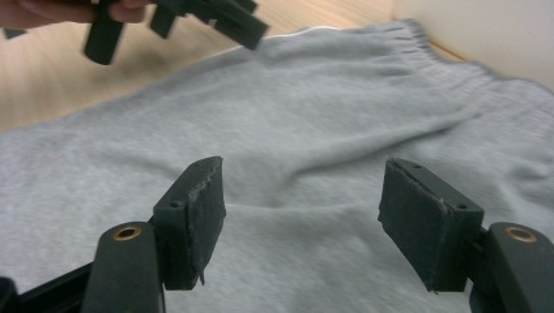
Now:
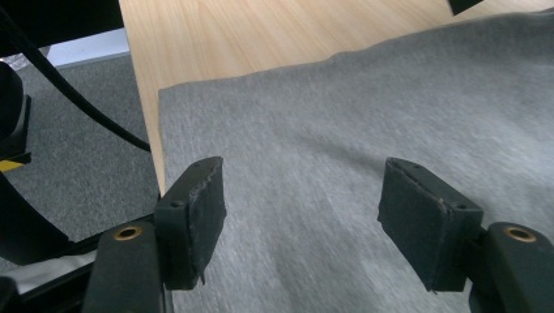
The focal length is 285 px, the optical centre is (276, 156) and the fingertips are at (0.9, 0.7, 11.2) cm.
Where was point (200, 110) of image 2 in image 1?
[24, 148]
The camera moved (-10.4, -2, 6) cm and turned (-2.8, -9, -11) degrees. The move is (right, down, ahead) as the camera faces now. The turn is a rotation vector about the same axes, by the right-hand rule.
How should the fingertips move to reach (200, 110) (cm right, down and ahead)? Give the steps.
In image 1: (24, 148)
Lens distortion: small
Without the rotation = (24, 148) rotated by (2.8, 9, 11) degrees = (100, 97)
Shift in x = 100 − 200 = -100 px
Pixels from centre = 100 − 276 = -176 px
Depth = (focal length × move right − pixels from centre × move ahead) / shift = (285 × (-10.4) − (-176) × 6) / (-100) = (-2964 − (-1056)) / (-100) = -1908 / (-100) = 19.1 cm
Right of the camera = (x − centre x) × depth / focal length = (200 − 276) × 19.1 / 285 = -5.1 cm
Down from the camera = (y − centre y) × depth / focal length = (110 − 156) × 19.1 / 285 = -3.1 cm
Offset = (right, down, depth) − fingertips = (-5.1, -3.1, 19.1) − (0.9, 0.7, 11.2) = (-6.0, -3.8, 7.9) cm
Would the fingertips close on that exact spot? no
